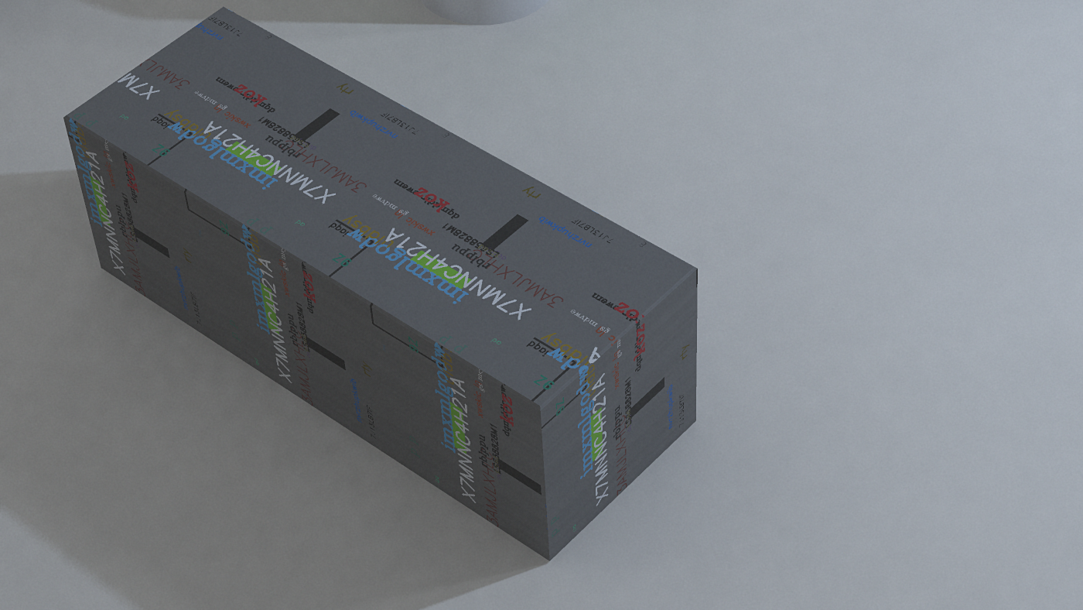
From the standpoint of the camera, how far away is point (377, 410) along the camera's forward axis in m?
0.734

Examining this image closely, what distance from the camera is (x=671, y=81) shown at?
87.2cm

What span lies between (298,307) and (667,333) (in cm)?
11.8

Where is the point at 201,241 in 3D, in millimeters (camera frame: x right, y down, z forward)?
(-110, -21, 747)

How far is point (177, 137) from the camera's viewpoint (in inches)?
29.61

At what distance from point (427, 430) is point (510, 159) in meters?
0.159

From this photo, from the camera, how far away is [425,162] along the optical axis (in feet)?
2.423

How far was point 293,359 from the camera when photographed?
2.469 feet

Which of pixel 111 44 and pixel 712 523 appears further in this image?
pixel 111 44

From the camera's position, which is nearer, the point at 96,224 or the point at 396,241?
the point at 396,241

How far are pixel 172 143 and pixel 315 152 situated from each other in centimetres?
4.8

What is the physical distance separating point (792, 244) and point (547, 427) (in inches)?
6.75

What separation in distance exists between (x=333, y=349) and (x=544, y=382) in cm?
8.9

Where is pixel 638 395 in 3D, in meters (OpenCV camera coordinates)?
(0.030, 0.028, 0.710)

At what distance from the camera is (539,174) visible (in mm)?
839

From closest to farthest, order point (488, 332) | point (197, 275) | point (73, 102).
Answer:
1. point (488, 332)
2. point (197, 275)
3. point (73, 102)

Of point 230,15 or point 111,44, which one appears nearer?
point 230,15

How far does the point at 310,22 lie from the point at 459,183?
0.200m

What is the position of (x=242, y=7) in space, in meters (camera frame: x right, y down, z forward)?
(-0.119, -0.118, 0.914)

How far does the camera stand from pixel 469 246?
71.1 centimetres

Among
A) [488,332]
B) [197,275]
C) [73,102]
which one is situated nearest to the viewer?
[488,332]

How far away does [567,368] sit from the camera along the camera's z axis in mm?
674

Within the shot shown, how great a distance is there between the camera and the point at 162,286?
2.586 feet
